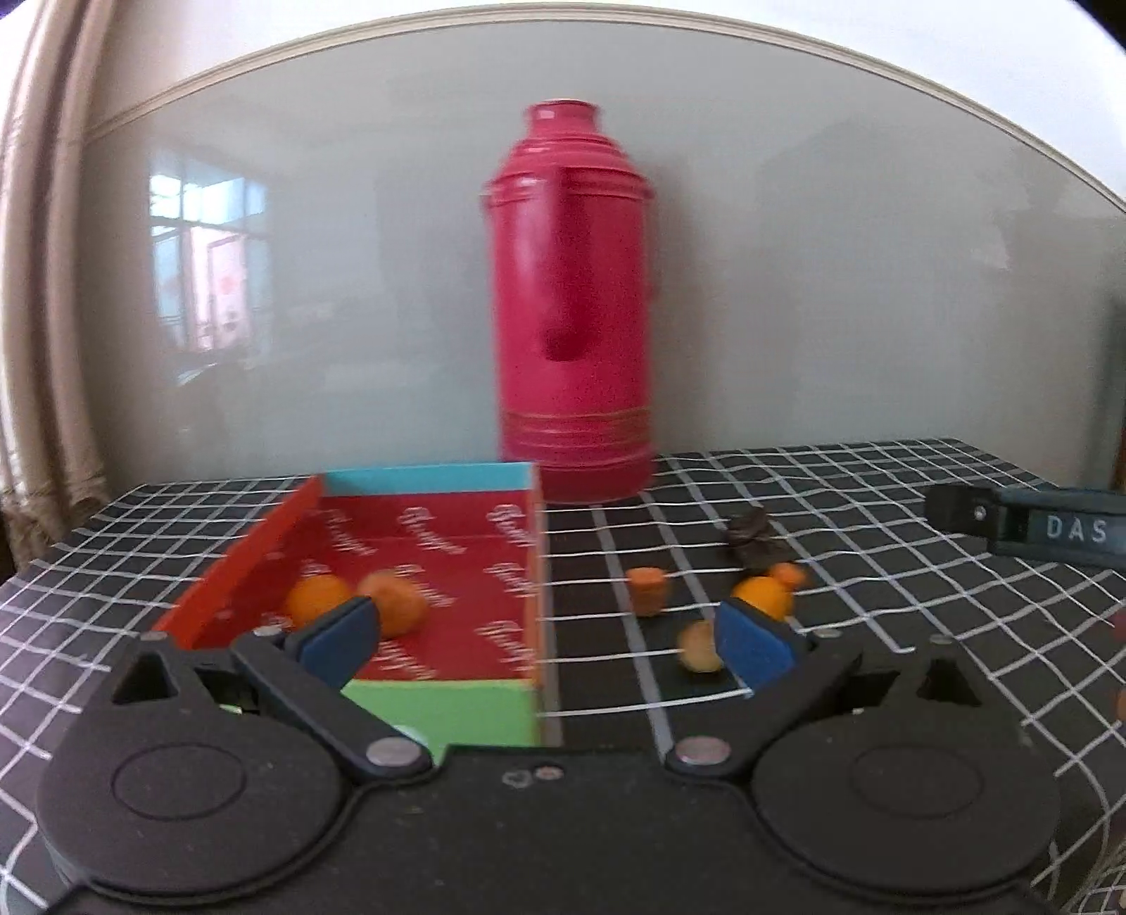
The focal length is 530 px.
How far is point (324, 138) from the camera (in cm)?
46.2
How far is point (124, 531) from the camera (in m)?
0.39
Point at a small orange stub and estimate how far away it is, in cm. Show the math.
Pixel: (647, 583)
Edge pixels: (645, 567), (652, 615)
Apparent size = √((652 − 645)² + (615 − 567)²) = 49 px
Physical size ≈ 2.7 cm
Depth = focal length × physical size ÷ apparent size = 530 × 2.7 ÷ 49 = 29.2 cm
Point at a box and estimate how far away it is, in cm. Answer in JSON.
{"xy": [455, 528], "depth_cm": 38.1}
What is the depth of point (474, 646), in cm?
26.1
